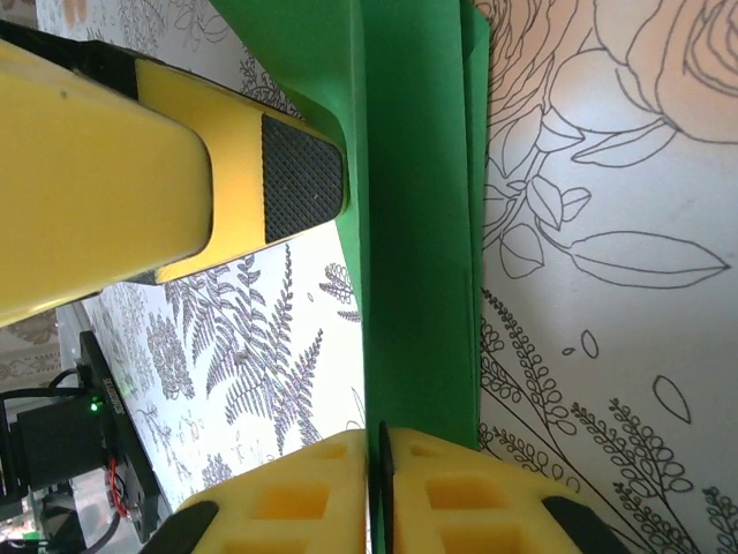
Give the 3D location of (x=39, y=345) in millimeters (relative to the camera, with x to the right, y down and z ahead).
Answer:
(-473, 98, 632)

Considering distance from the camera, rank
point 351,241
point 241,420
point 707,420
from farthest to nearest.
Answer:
point 241,420 → point 351,241 → point 707,420

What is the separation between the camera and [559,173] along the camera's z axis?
0.07 m

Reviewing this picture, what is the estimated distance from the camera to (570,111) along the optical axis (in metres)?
0.07

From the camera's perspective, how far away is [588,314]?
0.07 meters

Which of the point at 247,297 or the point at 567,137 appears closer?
the point at 567,137

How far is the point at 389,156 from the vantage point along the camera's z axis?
0.09 meters

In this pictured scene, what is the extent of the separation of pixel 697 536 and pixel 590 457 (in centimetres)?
1.6

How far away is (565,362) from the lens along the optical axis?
0.08 meters

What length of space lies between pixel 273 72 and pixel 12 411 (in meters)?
0.39

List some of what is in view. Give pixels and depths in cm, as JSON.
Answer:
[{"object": "long folded strip", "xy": [418, 230], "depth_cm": 9.0}]

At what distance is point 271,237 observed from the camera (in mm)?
108

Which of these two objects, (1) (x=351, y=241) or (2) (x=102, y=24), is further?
(2) (x=102, y=24)

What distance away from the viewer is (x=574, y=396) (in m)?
0.08

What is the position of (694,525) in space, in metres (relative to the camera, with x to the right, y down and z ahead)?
(0.047, 0.036, 0.065)

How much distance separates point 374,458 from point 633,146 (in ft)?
0.22

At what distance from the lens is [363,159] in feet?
0.27

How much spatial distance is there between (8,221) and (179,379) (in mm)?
216
